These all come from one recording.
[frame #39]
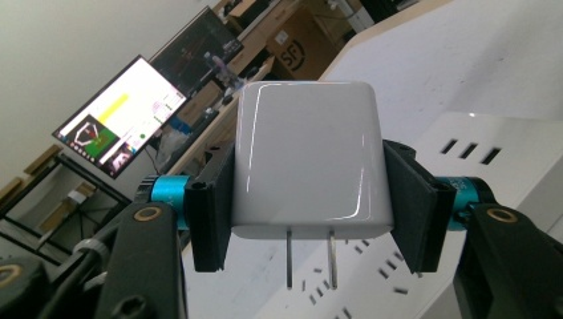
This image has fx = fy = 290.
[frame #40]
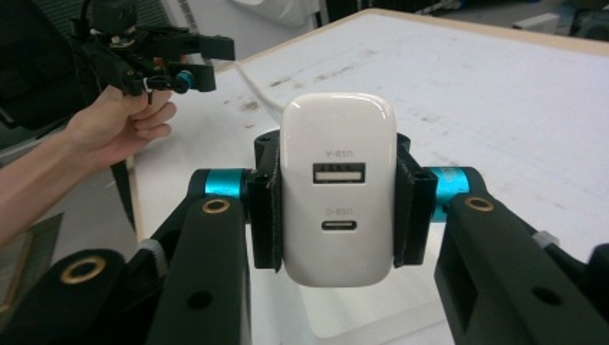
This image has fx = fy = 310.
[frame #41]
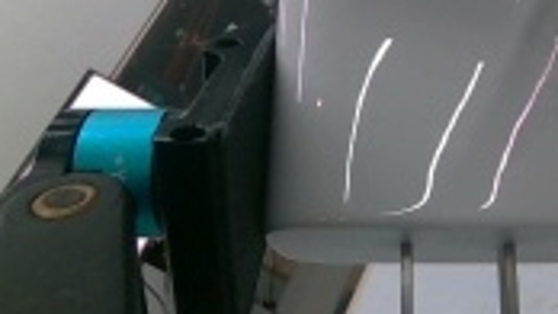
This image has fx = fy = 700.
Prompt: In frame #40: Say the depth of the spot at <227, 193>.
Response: 9 cm

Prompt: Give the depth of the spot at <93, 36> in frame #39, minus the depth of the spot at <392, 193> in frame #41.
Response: 247 cm

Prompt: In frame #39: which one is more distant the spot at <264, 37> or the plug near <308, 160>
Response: the spot at <264, 37>

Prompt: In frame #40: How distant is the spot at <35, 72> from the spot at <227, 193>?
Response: 178 cm

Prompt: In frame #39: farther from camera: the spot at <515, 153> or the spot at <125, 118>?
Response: the spot at <125, 118>

